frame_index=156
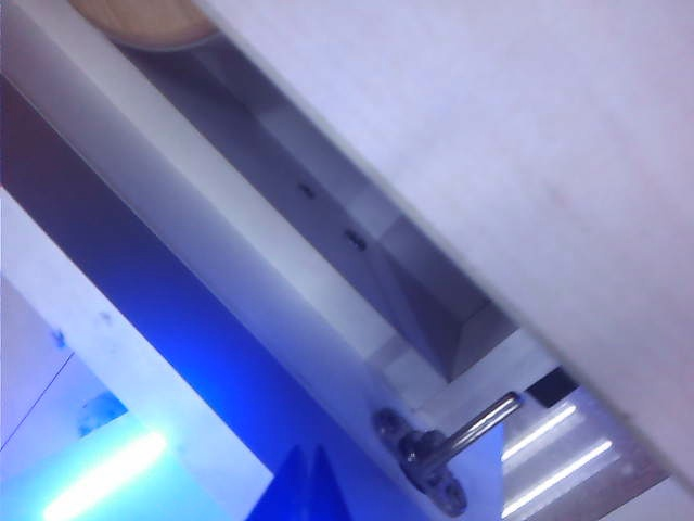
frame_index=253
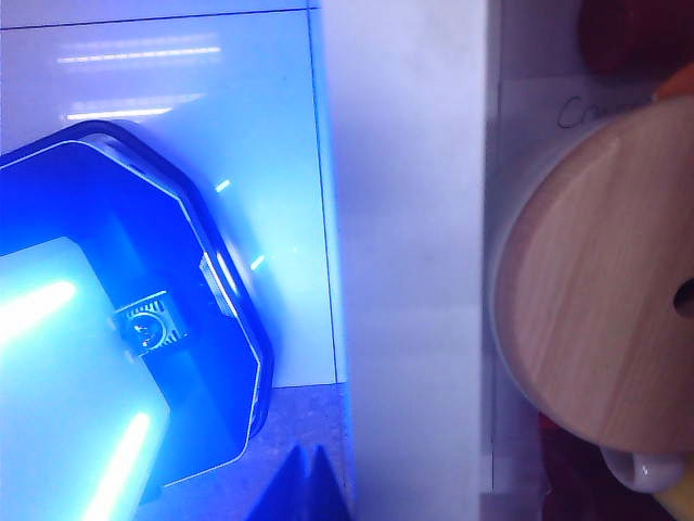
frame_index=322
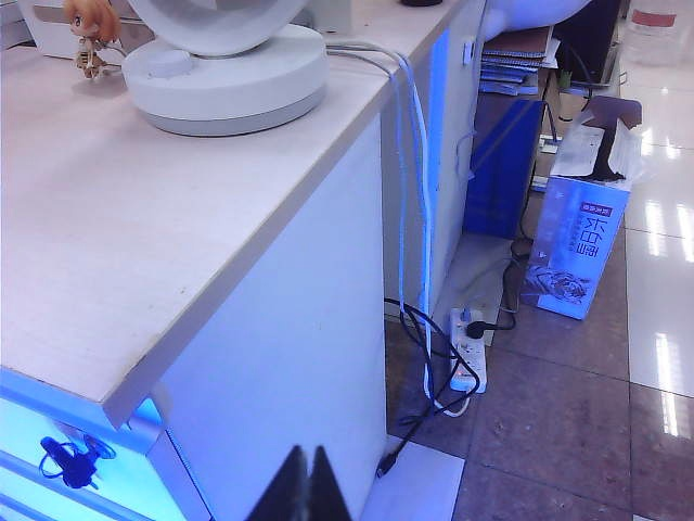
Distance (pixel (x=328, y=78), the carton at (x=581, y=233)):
80 cm
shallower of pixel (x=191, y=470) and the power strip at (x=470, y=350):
pixel (x=191, y=470)
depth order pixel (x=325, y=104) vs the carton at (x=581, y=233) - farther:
the carton at (x=581, y=233)
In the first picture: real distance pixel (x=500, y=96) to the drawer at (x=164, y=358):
10 cm
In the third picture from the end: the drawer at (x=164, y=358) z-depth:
12 cm
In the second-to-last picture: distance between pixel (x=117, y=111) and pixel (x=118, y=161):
9 cm
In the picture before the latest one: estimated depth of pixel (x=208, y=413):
76 cm
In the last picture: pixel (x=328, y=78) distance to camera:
57 cm
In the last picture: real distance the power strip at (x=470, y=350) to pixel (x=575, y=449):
30 cm
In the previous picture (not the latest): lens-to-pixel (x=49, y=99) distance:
68 cm
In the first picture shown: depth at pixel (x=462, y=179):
7 cm
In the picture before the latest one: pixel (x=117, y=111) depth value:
68 cm
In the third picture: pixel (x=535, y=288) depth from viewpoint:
131 cm
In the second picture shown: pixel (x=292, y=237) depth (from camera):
79 cm
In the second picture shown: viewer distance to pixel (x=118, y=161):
64 cm
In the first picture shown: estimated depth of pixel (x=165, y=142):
19 cm
